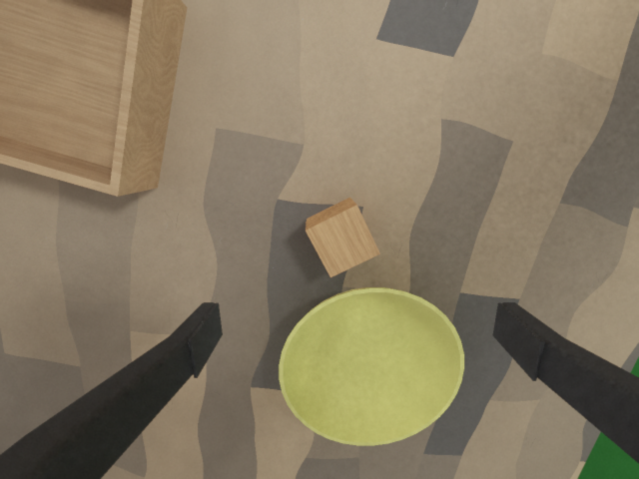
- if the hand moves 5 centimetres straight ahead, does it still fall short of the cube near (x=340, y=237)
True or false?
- true
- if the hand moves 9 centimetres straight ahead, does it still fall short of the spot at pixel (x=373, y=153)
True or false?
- true
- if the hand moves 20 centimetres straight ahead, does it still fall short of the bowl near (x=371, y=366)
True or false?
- false
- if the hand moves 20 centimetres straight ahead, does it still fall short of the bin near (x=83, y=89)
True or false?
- false
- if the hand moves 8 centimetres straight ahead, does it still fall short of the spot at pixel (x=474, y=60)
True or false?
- true
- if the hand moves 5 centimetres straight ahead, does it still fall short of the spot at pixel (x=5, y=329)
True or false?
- true
